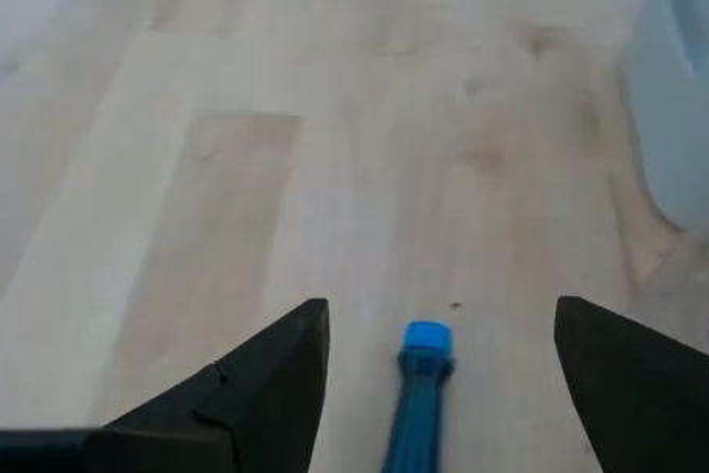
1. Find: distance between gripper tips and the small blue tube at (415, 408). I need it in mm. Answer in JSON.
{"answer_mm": 52}
